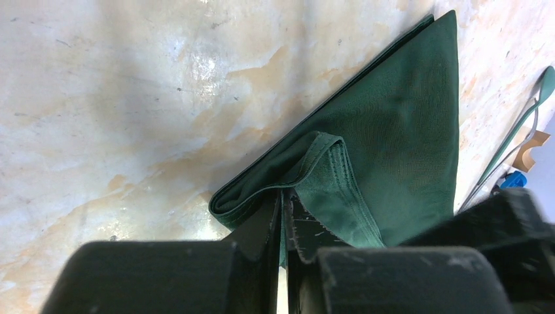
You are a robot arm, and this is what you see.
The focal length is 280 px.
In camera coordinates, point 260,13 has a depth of 4.1 inches.
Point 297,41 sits 4.7 inches from the camera.
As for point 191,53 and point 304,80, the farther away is point 304,80.
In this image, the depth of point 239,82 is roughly 4.4 inches.
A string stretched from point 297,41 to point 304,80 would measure 0.7 inches.
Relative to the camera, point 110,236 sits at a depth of 4.3 inches.
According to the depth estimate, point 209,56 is 3.9 inches from the camera.
